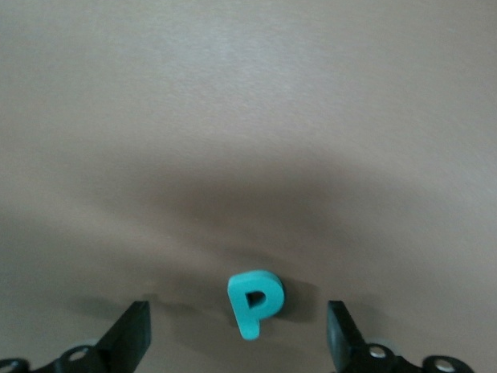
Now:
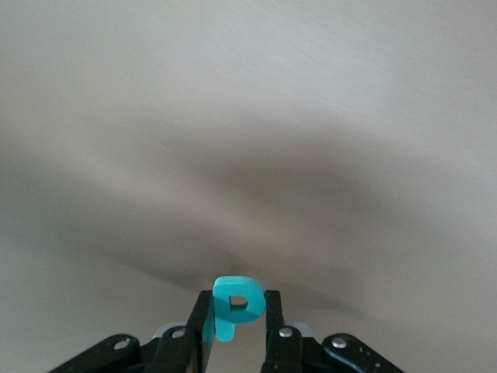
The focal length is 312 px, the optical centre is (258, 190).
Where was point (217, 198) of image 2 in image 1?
[26, 73]
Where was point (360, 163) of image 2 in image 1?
[195, 16]
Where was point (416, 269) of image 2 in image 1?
[280, 156]
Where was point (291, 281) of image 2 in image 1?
[132, 184]
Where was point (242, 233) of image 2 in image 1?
[64, 120]
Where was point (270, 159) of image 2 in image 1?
[86, 15]
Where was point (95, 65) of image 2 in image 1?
out of view
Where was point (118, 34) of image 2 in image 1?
out of view
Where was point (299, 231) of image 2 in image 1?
[133, 113]
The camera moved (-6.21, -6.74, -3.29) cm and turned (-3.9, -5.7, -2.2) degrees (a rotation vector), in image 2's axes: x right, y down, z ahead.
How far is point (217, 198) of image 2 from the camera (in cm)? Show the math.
Match in image 1: (26, 73)
Lens distortion: small
Corrected for the turn = (26, 73) rotated by (3.9, 5.7, 2.2) degrees = (70, 49)
Disparity in y = 49 - 198 = -149 px
Pixels from centre = 49 - 190 = -141 px
Depth = (focal length * move down - pixels from centre * move ahead) / disparity = (312 * (-6.74) - (-141) * (-3.29)) / (-149) = (-2102.88 - 463.89) / (-149) = -2566.77 / (-149) = 17.2 cm
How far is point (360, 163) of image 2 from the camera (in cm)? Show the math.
Match in image 1: (195, 16)
Lens distortion: small
Corrected for the turn = (195, 16) rotated by (3.9, 5.7, 2.2) degrees = (232, -12)
Disparity in y = -12 - 163 = -175 px
Pixels from centre = -12 - 190 = -202 px
Depth = (focal length * move down - pixels from centre * move ahead) / disparity = (312 * (-6.74) - (-202) * (-3.29)) / (-175) = (-2102.88 - 664.58) / (-175) = -2767.46 / (-175) = 15.8 cm
